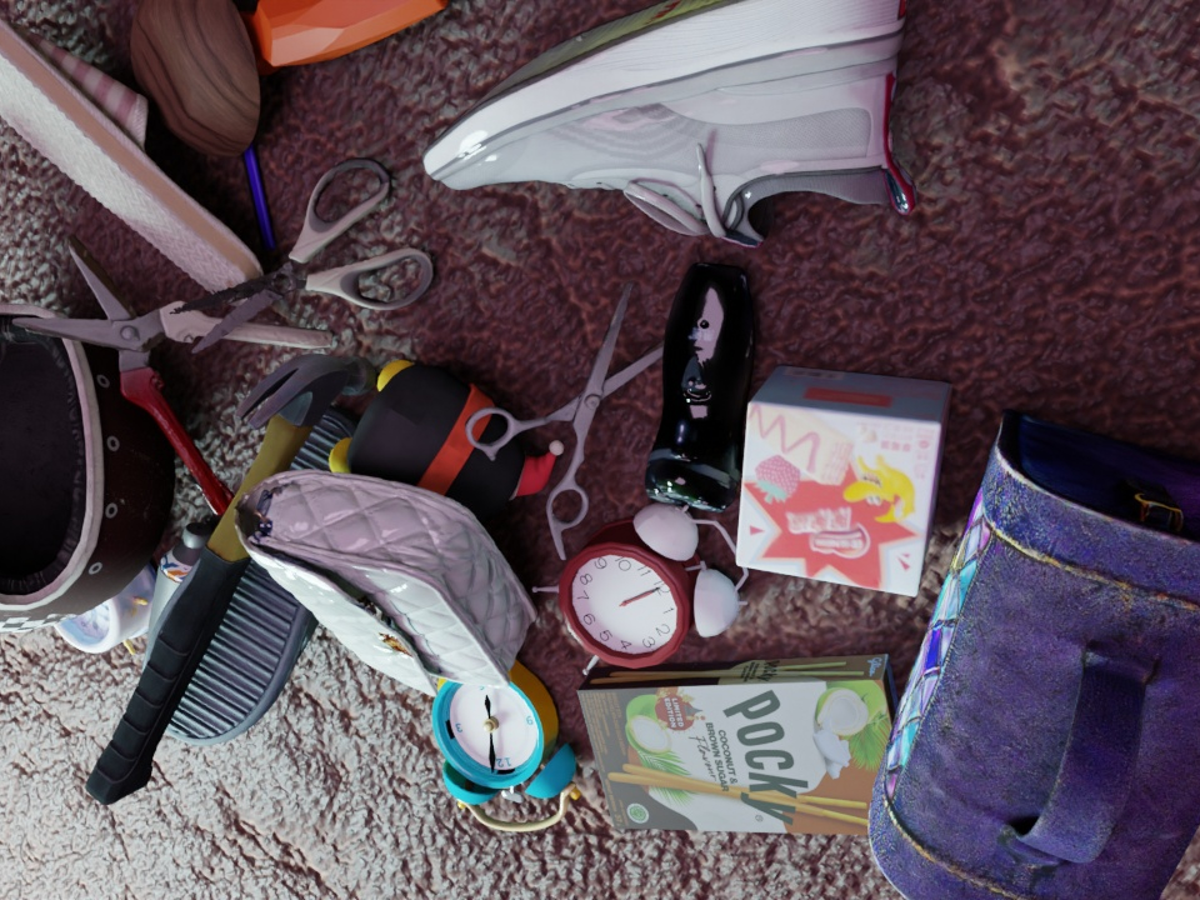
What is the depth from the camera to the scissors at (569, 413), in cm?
66.5
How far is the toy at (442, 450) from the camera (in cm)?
70.3
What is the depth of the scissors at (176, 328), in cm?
73.2
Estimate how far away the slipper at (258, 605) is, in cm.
80.9
